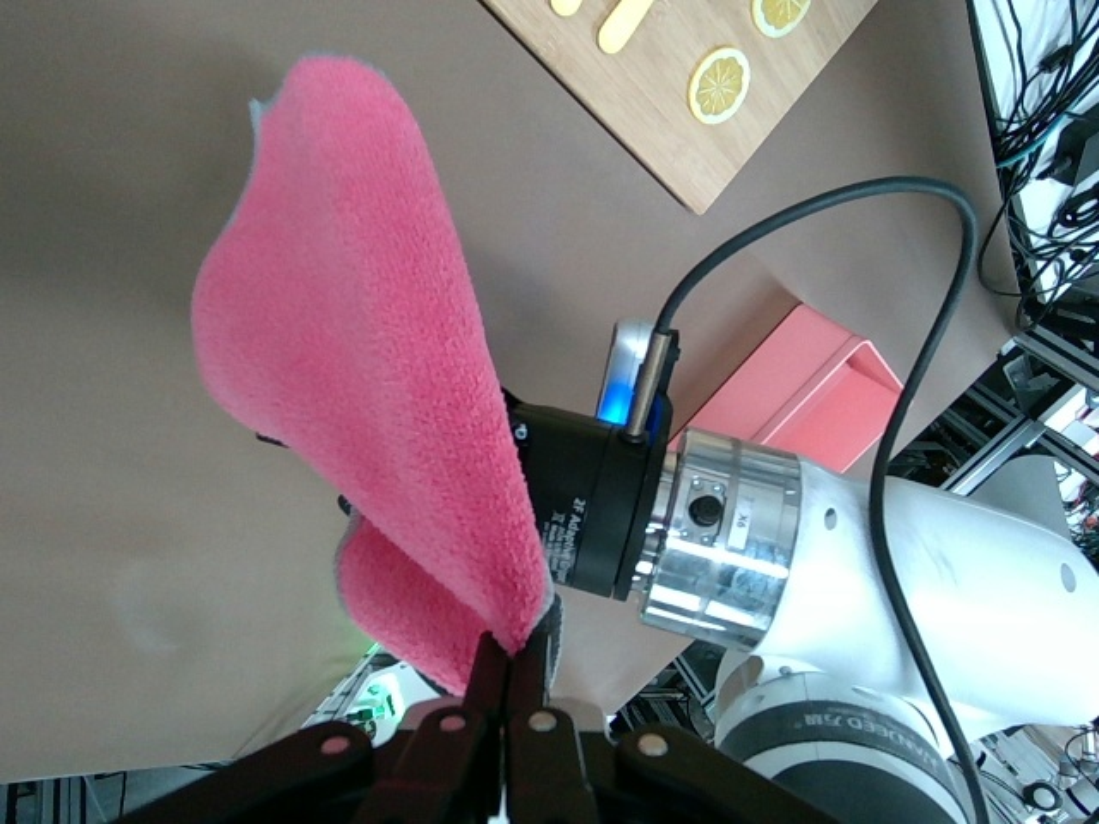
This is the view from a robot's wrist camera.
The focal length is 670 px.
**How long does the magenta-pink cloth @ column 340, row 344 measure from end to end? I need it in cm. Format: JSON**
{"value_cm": 15.9}

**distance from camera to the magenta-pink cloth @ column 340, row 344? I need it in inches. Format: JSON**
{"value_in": 6.4}

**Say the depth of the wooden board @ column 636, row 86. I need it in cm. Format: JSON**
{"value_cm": 49.9}

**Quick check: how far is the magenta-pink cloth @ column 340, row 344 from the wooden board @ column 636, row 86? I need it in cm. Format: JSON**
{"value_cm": 42.5}

